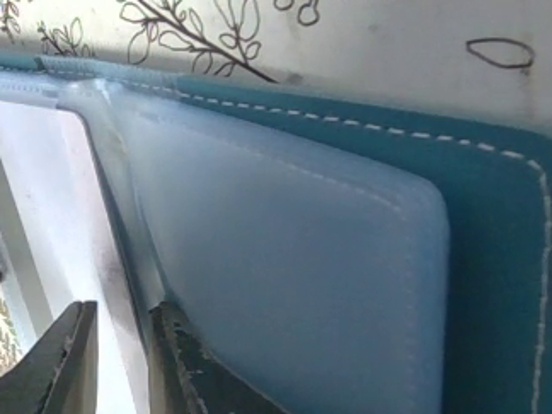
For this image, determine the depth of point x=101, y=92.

0.123 m

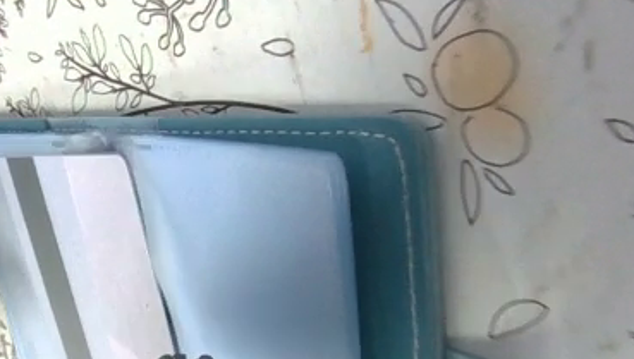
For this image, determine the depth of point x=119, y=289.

0.178 m

